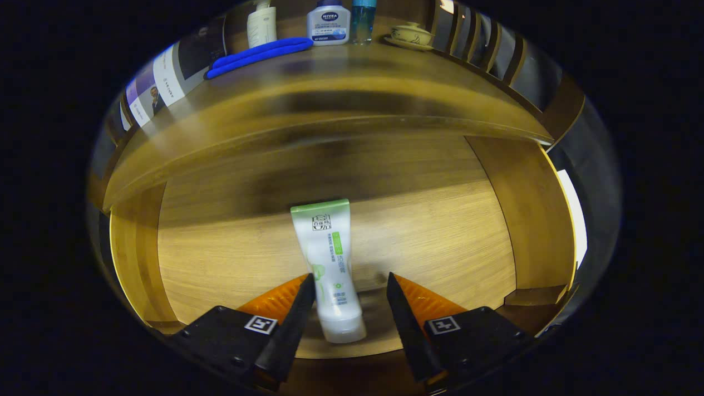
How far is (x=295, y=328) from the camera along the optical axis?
0.07m

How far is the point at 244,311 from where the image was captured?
0.07 m

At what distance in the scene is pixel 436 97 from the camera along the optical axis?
0.301 ft

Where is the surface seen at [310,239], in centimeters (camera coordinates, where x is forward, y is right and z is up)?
(14.3, -3.4, -3.8)

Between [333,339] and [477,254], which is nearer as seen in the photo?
[333,339]

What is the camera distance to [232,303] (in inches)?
4.84

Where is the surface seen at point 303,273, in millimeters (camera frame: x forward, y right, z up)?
(145, -44, -76)

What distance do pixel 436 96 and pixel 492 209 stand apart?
0.563 feet

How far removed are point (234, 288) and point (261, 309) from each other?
0.09m

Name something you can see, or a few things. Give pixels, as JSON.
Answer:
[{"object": "blue cloth", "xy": [259, 54]}]

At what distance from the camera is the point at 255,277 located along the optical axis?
14.0 cm

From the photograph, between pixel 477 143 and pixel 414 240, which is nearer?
pixel 414 240

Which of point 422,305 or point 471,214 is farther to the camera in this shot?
point 471,214

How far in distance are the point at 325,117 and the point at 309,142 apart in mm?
15

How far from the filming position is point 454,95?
0.10 metres

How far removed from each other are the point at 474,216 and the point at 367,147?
0.16m

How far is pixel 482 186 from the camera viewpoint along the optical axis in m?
0.19

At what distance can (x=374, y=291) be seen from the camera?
144 millimetres
